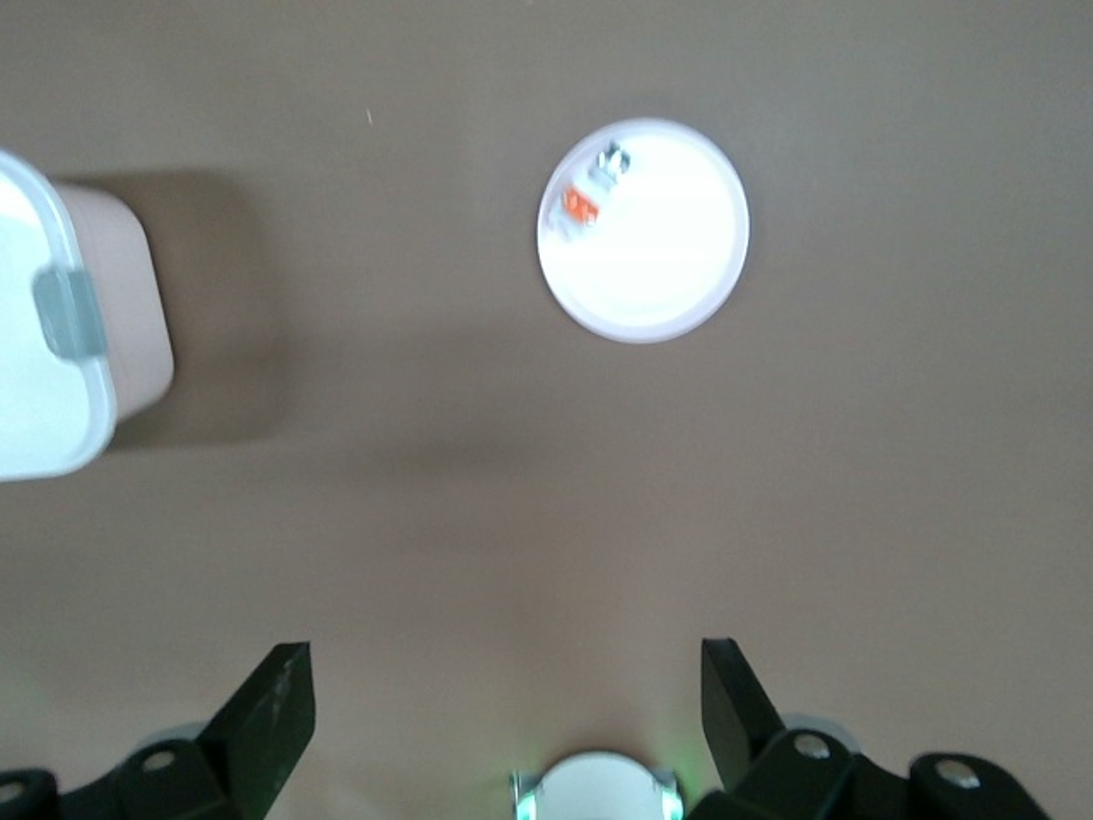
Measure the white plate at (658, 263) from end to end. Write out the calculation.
True size ≈ 19.1 cm
Opposite edges: (643, 120), (643, 342)
Apparent size = 342 − 120 = 222 px
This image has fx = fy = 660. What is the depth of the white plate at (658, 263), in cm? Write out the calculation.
Depth = focal length × true size ÷ apparent size = 660 × 19.1 ÷ 222 = 56.8 cm
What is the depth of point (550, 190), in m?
0.57
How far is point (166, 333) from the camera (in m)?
0.62
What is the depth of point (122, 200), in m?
0.60
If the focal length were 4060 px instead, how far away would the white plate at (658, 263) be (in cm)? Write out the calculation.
Depth = focal length × true size ÷ apparent size = 4060 × 19.1 ÷ 222 = 349.3 cm
